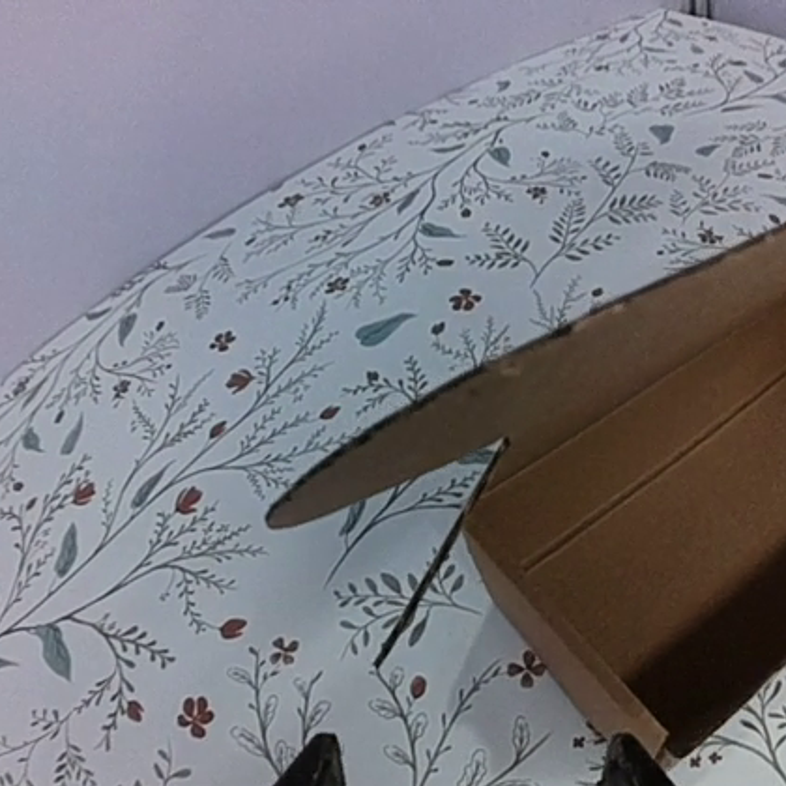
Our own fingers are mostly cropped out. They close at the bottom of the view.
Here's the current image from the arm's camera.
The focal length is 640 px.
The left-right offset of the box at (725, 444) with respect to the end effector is 10.1 cm to the right.
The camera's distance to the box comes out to 24.3 cm.
